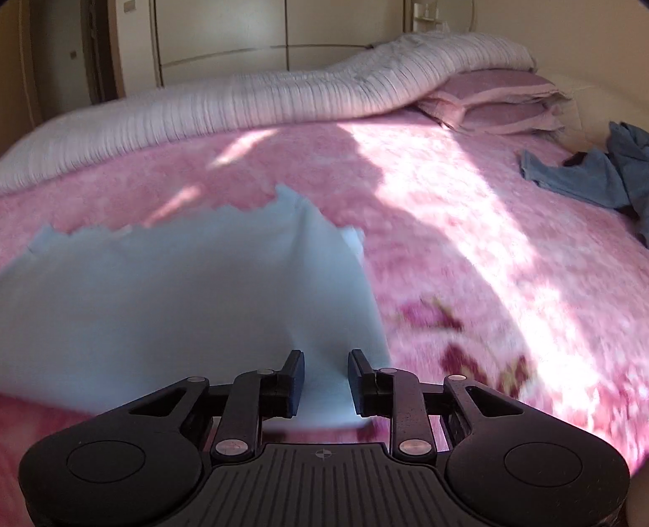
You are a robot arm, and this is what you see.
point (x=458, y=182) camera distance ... 39.0 centimetres
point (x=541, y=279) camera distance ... 22.1 centimetres
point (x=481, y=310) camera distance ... 19.3 centimetres
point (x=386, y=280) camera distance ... 22.4 centimetres
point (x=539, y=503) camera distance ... 3.2 centimetres
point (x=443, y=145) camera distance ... 53.1 centimetres
